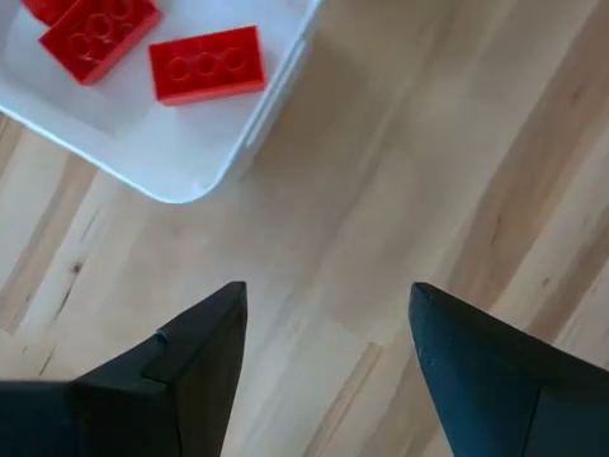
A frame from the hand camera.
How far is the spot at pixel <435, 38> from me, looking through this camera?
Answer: The estimated depth of the spot at pixel <435, 38> from the camera is 9.9 inches.
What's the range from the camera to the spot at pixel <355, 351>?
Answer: The camera depth at the spot at pixel <355, 351> is 10.4 inches.
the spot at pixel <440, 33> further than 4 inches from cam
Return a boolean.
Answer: True
